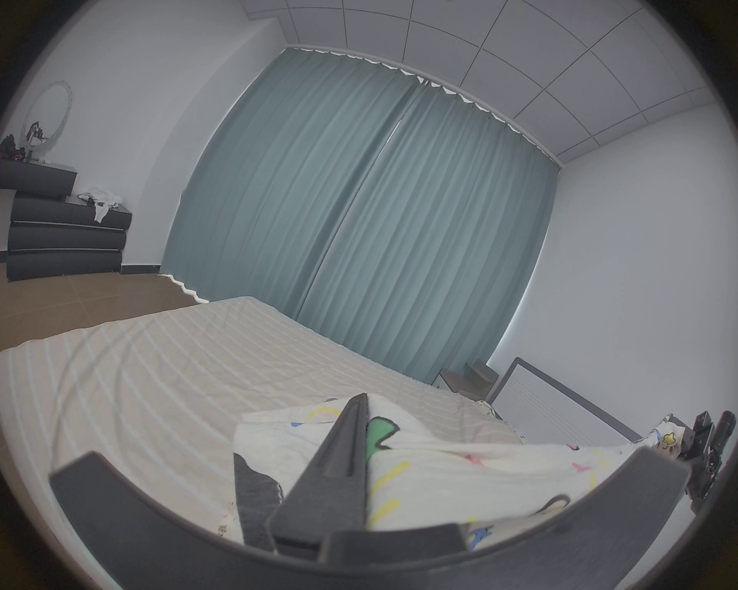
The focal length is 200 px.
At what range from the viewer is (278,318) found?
1187 millimetres

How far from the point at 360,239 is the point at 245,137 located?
150.0 centimetres

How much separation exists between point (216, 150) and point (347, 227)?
1.564 meters

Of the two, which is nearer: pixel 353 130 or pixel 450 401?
pixel 450 401

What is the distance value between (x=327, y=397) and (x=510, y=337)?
1.564m

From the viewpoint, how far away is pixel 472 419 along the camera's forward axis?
888mm

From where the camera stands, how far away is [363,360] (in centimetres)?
121.8

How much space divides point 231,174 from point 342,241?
1.229 meters

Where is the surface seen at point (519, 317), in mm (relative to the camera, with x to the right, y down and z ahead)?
(1297, 194, 1462)

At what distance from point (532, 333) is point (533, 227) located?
98.1 cm

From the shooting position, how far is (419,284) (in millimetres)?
1496

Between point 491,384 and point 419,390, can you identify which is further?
point 491,384

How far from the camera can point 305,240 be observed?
4.784ft

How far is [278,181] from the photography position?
1.405 meters

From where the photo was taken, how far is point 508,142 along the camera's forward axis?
135.7cm

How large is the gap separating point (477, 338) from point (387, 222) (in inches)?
49.05

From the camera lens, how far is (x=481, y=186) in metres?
1.409

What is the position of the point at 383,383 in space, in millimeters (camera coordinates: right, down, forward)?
(77, 485, 1025)

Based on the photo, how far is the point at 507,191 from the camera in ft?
4.630

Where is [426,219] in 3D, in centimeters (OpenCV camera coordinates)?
(44.3, -57.4, 144.2)

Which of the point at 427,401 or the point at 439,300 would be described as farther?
the point at 439,300
